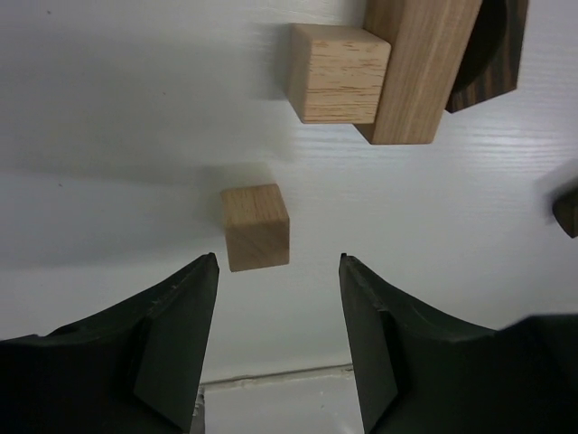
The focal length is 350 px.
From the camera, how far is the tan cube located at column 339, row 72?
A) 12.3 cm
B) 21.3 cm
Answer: A
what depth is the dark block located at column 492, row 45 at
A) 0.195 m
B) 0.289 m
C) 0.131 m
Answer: C
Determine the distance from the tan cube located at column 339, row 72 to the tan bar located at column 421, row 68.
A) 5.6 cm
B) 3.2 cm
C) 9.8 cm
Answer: B
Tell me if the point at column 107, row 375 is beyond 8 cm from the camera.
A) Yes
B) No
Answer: B
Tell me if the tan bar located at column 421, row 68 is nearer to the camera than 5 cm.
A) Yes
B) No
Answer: B
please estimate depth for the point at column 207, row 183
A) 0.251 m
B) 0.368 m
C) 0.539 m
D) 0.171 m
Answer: D
